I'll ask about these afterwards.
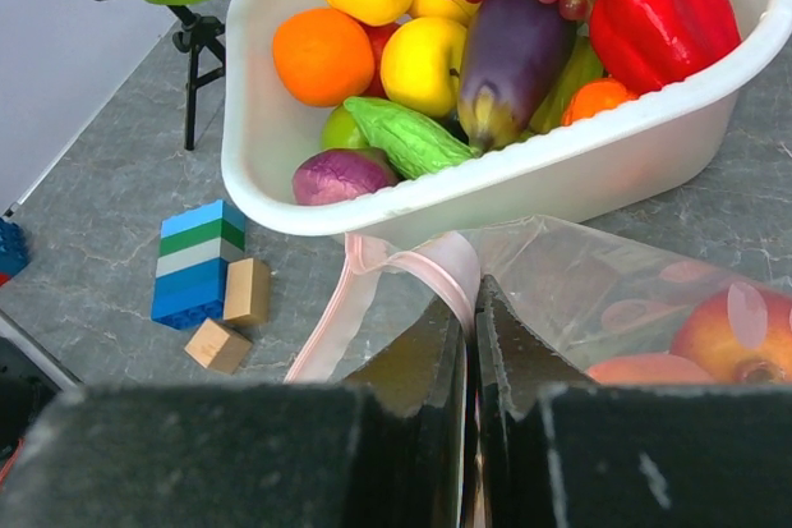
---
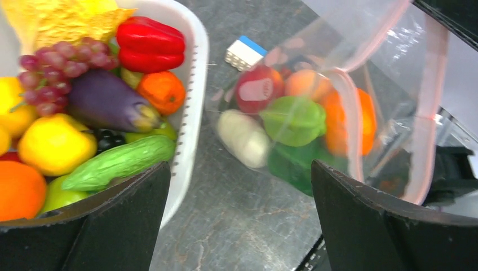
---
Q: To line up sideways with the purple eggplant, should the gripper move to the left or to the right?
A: Left
